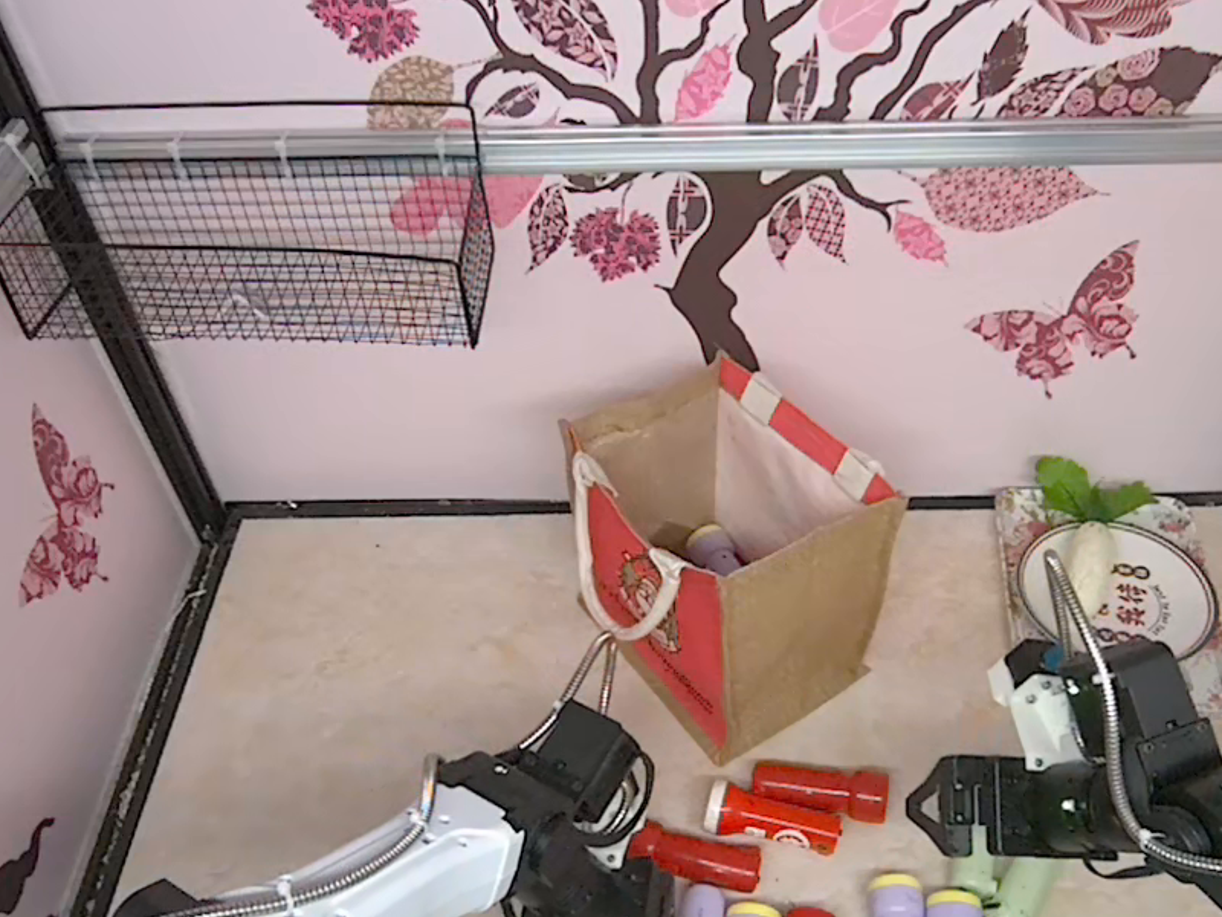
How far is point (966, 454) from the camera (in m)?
1.227
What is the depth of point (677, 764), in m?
1.034
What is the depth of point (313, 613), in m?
1.146
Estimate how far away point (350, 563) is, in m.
1.197
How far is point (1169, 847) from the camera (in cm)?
57.8
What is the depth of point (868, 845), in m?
0.968
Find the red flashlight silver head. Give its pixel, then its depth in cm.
(730, 810), 94.8 cm
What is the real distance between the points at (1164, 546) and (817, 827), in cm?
51.8
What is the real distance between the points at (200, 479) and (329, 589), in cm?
19.9
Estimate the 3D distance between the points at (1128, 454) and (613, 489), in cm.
62.8
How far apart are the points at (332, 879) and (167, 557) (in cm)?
80.8
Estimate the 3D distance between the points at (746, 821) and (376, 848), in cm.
44.9
